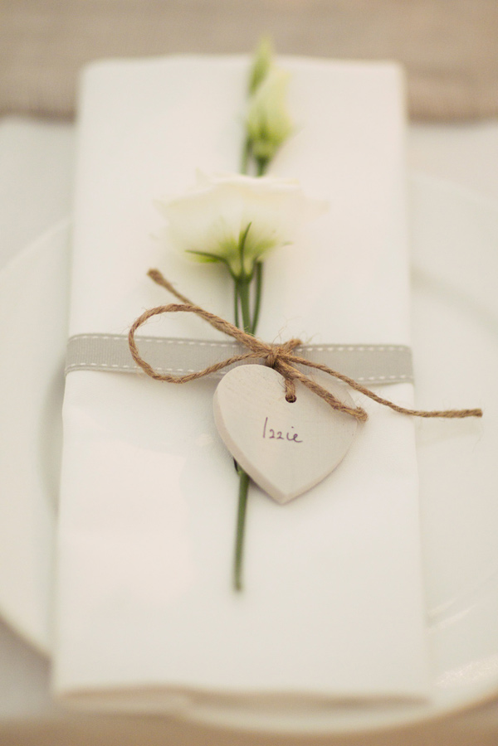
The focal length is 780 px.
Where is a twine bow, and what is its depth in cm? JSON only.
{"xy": [272, 359], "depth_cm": 29.9}
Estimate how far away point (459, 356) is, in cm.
33.8
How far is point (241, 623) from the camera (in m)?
0.265
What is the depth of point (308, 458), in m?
0.287
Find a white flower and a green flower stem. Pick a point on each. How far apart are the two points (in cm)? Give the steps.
White flower: pixel (236, 218), depth ~ 30.6 cm
Green flower stem: pixel (243, 476), depth ~ 28.8 cm
Difference in the image plane ~ 9.8 cm
Depth difference = 30.6 - 28.8 = 1.8 cm
Total distance = sqrt(difference in the image plane**2 + depth difference**2) = sqrt(9.8**2 + 1.8**2) = 10.0 cm
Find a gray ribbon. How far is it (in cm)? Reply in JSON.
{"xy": [217, 351], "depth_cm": 31.1}
